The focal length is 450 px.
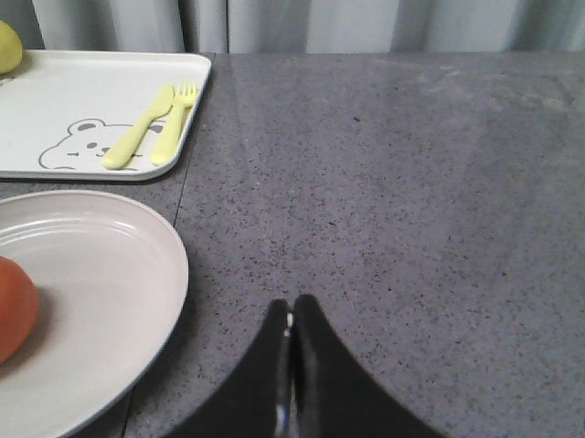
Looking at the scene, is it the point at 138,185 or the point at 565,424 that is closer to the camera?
the point at 565,424

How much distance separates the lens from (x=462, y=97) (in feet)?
1.79

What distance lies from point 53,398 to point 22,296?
58mm

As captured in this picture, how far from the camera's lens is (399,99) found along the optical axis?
1.777 feet

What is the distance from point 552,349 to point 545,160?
9.02 inches

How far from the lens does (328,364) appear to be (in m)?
0.08

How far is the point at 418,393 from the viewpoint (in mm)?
251

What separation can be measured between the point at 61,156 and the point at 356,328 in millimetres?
315

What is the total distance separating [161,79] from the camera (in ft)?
1.83

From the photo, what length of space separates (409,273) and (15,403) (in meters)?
0.25

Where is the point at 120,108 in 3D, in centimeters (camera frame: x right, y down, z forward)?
(-18.6, -11.0, 49.8)

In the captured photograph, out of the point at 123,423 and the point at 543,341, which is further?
the point at 543,341

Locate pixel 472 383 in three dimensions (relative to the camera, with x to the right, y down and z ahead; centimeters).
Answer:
(10.3, 9.9, 25.7)

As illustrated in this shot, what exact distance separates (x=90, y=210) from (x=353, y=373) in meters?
0.31

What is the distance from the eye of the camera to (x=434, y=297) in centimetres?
30.5

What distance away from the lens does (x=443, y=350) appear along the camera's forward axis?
0.896ft

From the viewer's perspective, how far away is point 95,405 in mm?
224

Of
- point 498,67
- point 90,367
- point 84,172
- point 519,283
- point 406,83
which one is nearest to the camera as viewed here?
point 90,367

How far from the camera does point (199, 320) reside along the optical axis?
0.29m

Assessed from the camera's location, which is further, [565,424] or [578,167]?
[578,167]

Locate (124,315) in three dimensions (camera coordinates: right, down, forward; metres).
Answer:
(-0.104, 0.068, 0.287)

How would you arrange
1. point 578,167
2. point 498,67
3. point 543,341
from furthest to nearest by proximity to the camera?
point 498,67 > point 578,167 > point 543,341

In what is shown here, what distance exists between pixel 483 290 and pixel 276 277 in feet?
0.47
